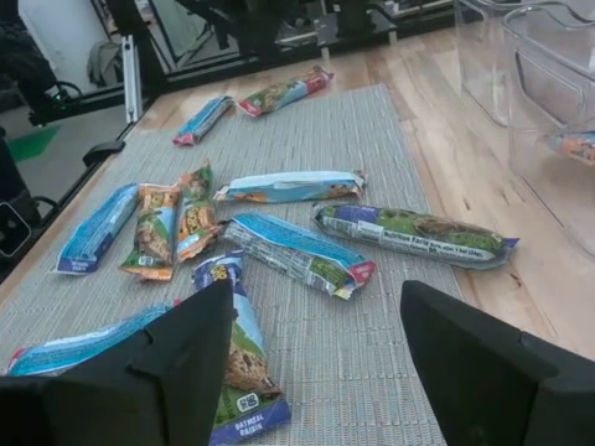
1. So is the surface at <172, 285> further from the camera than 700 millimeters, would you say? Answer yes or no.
No
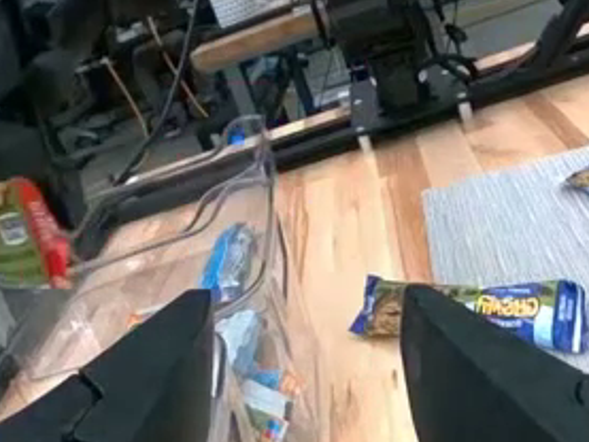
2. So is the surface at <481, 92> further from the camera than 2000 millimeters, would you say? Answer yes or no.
No
